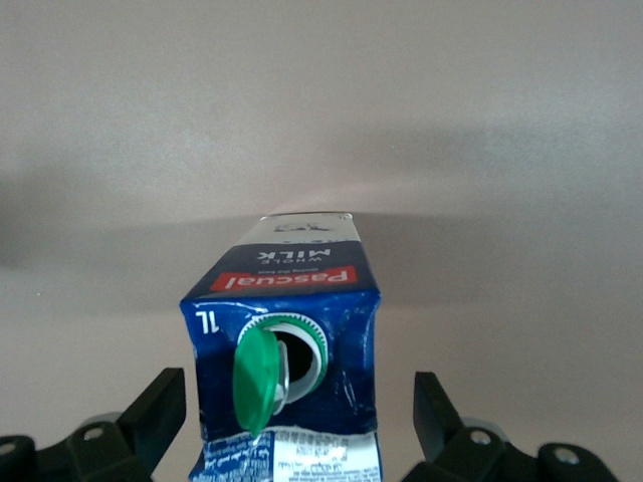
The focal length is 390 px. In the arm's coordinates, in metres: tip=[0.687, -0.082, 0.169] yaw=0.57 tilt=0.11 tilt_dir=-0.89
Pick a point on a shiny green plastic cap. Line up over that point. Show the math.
Shiny green plastic cap: at (255, 372)
Going straight down, the gripper lands at: (300, 392)
Gap right in the image ≈ -0.011 m
Gap up in the image ≈ 0.032 m
Image right, in the arm's axes = (cos(yaw), sin(yaw)) = (cos(0.57), sin(0.57)) = (0.842, 0.540)
Image up, in the arm's axes = (-sin(yaw), cos(yaw)) = (-0.540, 0.842)
Move = gap right × image right + gap up × image up = -0.011 × (0.842, 0.540) + 0.032 × (-0.540, 0.842) = (-0.027, 0.021) m
Goal = tip + move = (0.687, -0.082) + (-0.027, 0.021) = (0.660, -0.061) m
Distance to move = √((-0.027)² + 0.021²) = 0.034 m
Lined up before moving (within 0.02 m)? 0.034 ≥ 0.02, so no
